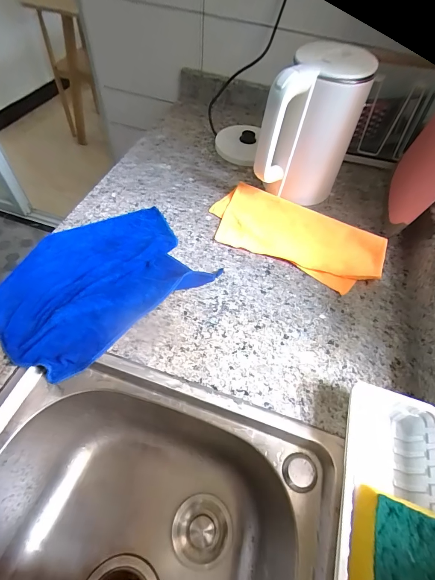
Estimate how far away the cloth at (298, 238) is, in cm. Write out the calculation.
Opposite edges: (210, 207), (381, 273)
True size ≈ 31.1 cm
Apparent size = sqrt((381 - 210)^2 + (273 - 207)^2) = 183 px
Focal length ≈ 300 px
Depth = focal length * true size / apparent size = 300 * 31.1 / 183 = 51.0 cm
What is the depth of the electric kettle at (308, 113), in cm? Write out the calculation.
Opposite edges: (338, 41), (278, 195)
True size ≈ 27.3 cm
Apparent size = sqrt((338 - 278)^2 + (195 - 41)^2) = 165 px
Depth = focal length * true size / apparent size = 300 * 27.3 / 165 = 49.6 cm
